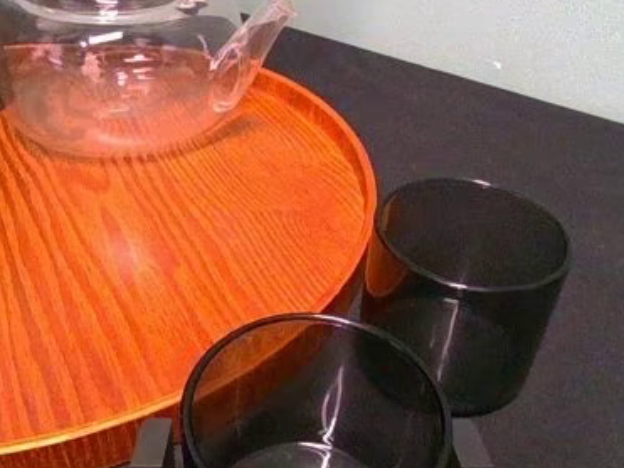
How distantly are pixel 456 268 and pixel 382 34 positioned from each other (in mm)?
296

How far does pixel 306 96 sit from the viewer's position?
0.394 meters

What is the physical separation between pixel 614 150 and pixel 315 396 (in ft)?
0.923

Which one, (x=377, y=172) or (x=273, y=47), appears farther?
(x=273, y=47)

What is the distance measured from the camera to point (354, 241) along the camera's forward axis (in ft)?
0.993

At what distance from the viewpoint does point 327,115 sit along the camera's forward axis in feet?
1.244

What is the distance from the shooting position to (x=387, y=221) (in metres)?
0.239

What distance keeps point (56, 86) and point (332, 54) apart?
23.6 centimetres

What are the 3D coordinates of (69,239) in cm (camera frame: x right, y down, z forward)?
(-10.9, 0.3, 29.4)

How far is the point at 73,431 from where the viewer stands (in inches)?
7.61

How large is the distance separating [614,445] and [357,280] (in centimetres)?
11.0

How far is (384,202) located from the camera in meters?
0.235

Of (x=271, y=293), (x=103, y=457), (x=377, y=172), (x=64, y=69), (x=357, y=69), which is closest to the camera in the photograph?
(x=103, y=457)

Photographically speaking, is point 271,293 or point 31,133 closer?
point 271,293

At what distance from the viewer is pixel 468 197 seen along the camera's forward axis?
0.823ft

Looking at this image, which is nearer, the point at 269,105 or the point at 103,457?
the point at 103,457

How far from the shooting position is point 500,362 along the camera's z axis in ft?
0.710

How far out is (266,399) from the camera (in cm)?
19.6

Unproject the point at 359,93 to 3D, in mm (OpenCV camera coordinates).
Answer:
(31, -94, 446)

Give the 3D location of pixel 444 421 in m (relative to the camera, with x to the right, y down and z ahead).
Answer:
(0.034, 0.048, 0.170)

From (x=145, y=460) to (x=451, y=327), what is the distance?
101 mm

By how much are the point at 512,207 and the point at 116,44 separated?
0.661ft

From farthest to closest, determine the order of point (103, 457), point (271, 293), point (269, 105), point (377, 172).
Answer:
point (269, 105) → point (377, 172) → point (271, 293) → point (103, 457)
